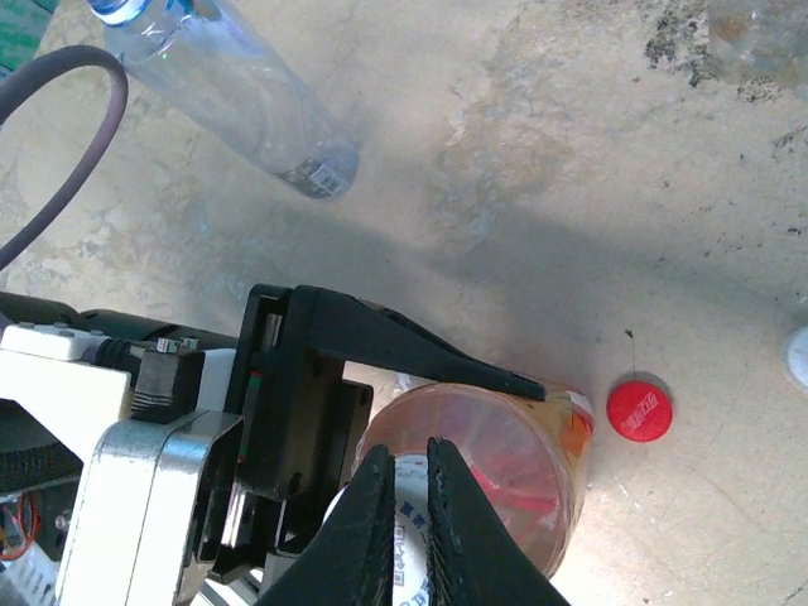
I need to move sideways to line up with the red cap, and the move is 11.1 cm right.
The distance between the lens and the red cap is 24.0 cm.
